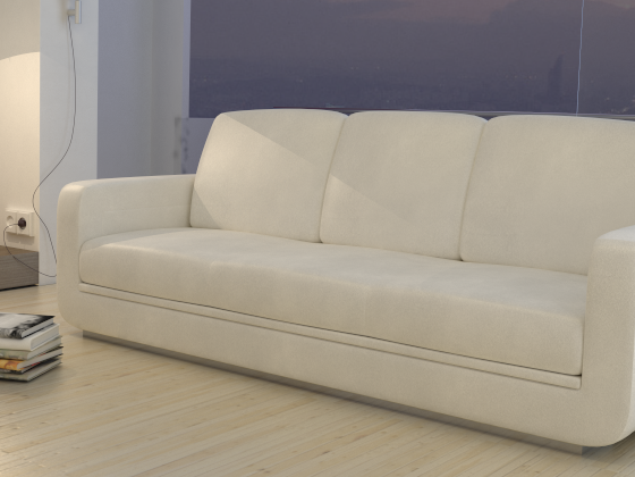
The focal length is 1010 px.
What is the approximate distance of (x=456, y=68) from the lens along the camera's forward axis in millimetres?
11038

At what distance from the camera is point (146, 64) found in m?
7.66

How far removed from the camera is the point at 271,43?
10878mm

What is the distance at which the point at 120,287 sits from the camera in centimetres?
352

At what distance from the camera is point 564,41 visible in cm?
1108

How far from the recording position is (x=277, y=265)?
123 inches

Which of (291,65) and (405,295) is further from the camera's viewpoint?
(291,65)

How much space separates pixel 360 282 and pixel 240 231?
1.04 m

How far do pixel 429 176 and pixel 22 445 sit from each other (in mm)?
1624

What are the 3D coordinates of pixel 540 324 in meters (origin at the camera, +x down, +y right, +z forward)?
(0.22, 0.57, 2.60)

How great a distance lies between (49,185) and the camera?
4.68 metres

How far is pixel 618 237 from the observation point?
2.51m

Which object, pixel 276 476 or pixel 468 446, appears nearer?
pixel 276 476

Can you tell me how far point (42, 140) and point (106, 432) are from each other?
2.32m

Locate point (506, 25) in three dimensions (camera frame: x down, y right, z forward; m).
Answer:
(-2.33, 2.07, 11.01)

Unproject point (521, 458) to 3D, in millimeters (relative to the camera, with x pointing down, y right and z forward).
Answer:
(549, 509, 2557)

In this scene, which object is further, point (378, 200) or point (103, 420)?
point (378, 200)

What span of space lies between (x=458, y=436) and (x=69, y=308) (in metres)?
1.64

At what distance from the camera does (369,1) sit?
35.7 ft

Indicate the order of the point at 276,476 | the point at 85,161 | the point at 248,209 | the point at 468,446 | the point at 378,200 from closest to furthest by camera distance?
the point at 276,476 < the point at 468,446 < the point at 378,200 < the point at 248,209 < the point at 85,161

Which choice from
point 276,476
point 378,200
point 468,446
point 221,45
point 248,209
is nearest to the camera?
point 276,476

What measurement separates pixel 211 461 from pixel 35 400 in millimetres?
716

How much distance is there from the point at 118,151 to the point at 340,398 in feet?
16.1
